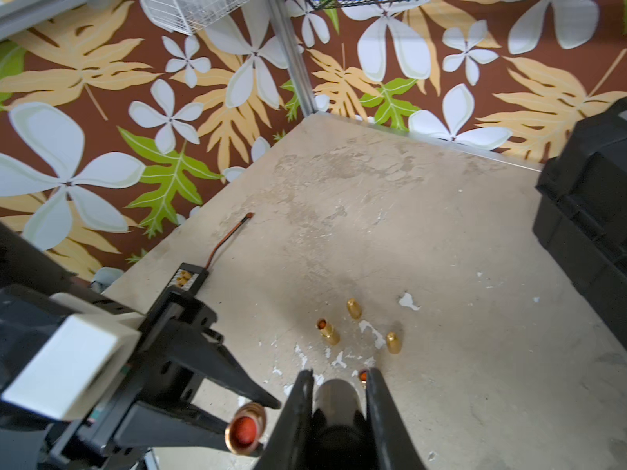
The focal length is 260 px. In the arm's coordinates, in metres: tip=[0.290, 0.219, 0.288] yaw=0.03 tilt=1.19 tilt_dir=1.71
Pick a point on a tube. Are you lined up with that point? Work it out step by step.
Tube: at (245, 432)
Where the gripper would land if it went straight down: (337, 384)
Gap right in the picture ≈ -0.058 m
Gap up in the picture ≈ -0.008 m
Picture right, in the arm's axes = (cos(yaw), sin(yaw)) = (cos(0.03), sin(0.03)) = (1.000, 0.030)
Picture up, in the arm's axes = (-sin(yaw), cos(yaw)) = (-0.030, 1.000)
Move = gap right · picture right + gap up · picture up = -0.058 · (1.000, 0.030) + (-0.008) · (-0.030, 1.000) = (-0.058, -0.010) m
Goal = tip + move = (0.290, 0.219) + (-0.058, -0.010) = (0.232, 0.209) m
Distance to move = √((-0.058)² + (-0.010)²) = 0.059 m
Lined up (within 0.02 m)? 0.059 ≥ 0.02, so no
